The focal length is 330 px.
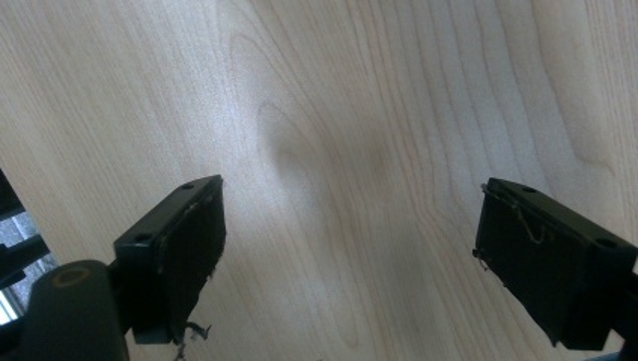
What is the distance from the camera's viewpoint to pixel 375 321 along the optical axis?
16.0 cm

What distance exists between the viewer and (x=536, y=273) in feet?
0.251

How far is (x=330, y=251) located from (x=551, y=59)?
12.2 centimetres

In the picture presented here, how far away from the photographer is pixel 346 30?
0.130 m

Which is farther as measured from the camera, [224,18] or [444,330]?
[444,330]

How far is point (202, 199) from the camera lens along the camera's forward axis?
8.4 centimetres

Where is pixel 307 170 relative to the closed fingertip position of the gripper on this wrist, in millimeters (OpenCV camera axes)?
(-14, -11, 31)

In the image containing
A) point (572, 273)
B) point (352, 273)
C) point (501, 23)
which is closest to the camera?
point (572, 273)

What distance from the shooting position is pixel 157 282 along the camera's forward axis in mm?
64

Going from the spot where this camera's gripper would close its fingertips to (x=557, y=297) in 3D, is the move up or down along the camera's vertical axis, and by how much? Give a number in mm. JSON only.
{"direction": "down", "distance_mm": 19}

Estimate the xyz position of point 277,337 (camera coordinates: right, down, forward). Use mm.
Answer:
(-21, 79, 164)

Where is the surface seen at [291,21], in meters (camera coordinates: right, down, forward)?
(-0.011, -0.063, 0.130)

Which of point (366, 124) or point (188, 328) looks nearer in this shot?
point (366, 124)

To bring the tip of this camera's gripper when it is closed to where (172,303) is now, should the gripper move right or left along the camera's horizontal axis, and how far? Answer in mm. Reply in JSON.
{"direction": "left", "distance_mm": 39}

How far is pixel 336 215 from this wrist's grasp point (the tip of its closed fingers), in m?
0.037

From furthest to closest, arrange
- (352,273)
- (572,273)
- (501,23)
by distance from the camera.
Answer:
(352,273), (501,23), (572,273)

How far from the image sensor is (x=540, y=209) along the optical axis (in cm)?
7.6

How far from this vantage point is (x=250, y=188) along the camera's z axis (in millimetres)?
146

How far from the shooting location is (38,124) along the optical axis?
14.2 centimetres

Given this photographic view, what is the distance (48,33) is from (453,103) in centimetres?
16.9

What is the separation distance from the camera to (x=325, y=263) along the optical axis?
15.4 cm

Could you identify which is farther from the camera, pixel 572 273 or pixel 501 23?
pixel 501 23

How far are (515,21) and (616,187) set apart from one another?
0.278ft

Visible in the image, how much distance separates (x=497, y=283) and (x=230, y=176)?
134 millimetres

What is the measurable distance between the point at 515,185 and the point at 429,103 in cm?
5.7

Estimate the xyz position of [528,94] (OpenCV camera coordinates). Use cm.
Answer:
(8.6, -3.5, 13.3)

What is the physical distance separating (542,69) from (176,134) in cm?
15.4
